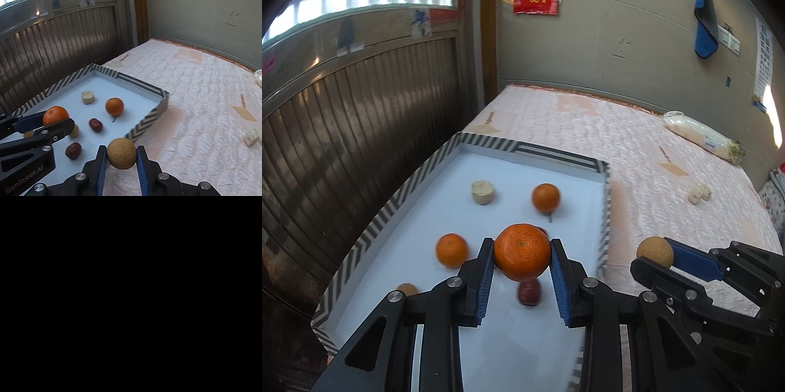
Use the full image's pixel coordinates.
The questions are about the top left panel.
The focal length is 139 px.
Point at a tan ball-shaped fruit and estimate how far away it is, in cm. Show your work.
Location: (121, 153)
Edge pixels: (121, 137), (122, 170)
Span in the image = √((122 − 121)² + (170 − 137)²) = 33 px
Physical span ≈ 2.8 cm
Distance from the camera = focal length × physical span ÷ span in the image = 139 × 2.8 ÷ 33 = 11.8 cm
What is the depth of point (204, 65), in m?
0.371
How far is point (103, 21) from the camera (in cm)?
50.6
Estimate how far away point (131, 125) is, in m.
0.232
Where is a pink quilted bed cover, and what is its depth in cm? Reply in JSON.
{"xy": [207, 112], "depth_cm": 23.4}
